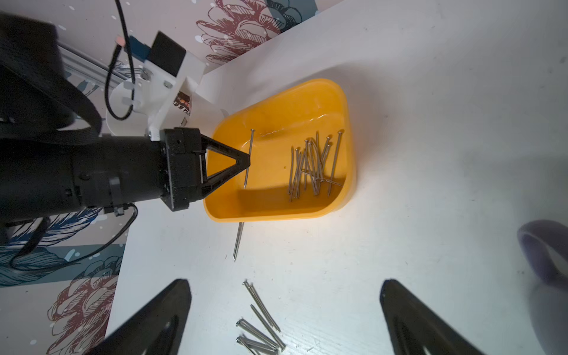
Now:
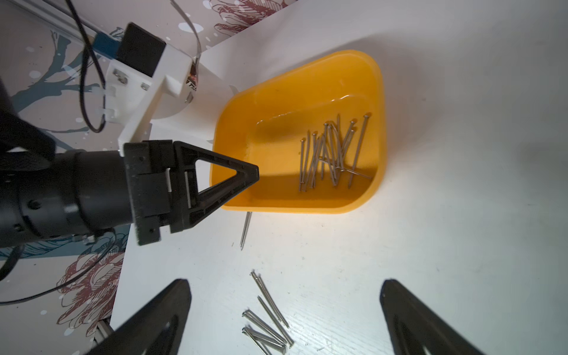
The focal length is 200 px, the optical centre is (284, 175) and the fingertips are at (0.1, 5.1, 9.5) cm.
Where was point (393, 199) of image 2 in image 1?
[366, 203]
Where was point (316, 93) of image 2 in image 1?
[297, 114]
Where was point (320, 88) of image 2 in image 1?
[299, 109]
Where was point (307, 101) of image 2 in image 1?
[290, 121]
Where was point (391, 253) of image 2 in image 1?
[367, 251]
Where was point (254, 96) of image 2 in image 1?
[243, 118]
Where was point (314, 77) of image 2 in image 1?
[293, 100]
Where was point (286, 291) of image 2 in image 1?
[277, 296]
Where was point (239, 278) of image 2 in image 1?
[232, 289]
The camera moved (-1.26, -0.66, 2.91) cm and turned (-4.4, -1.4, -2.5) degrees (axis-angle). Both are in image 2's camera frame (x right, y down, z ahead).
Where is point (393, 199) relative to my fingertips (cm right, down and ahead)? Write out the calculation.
Match in image 1: (366, 203)
Lens distortion: small
Corrected for the turn = (366, 203) rotated by (4.4, 1.4, 2.5) degrees = (370, 191)
Parallax in x = 370 - 393 = -23 px
Pixels from centre = 370 - 284 = 86 px
Depth = (focal length * move right - pixels from centre * move ahead) / parallax = (200 * (-1.26) - 86 * 2.91) / (-23) = (-252 - 250.26) / (-23) = -502.26 / (-23) = 21.8 cm
Right of the camera ~ 12.0 cm
Down from the camera ~ 2.5 cm
Offset = (right, down, depth) - fingertips = (12.0, 2.5, 21.8) - (0.1, 5.1, 9.5) = (11.9, -2.6, 12.3) cm
Would closing now pinch that exact spot? no
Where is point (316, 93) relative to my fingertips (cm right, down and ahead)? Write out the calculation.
Match in image 1: (297, 114)
Lens distortion: small
Corrected for the turn = (297, 114) rotated by (4.4, 1.4, 2.5) degrees = (305, 97)
Parallax in x = 305 - 316 = -11 px
Pixels from centre = 305 - 284 = 21 px
Depth = (focal length * move right - pixels from centre * move ahead) / parallax = (200 * (-1.26) - 21 * 2.91) / (-11) = (-252 - 61.11) / (-11) = -313.11 / (-11) = 28.5 cm
Right of the camera ~ 4.6 cm
Down from the camera ~ -10.9 cm
Offset = (right, down, depth) - fingertips = (4.6, -10.9, 28.5) - (0.1, 5.1, 9.5) = (4.5, -16.0, 19.0) cm
Would closing now pinch that exact spot? no
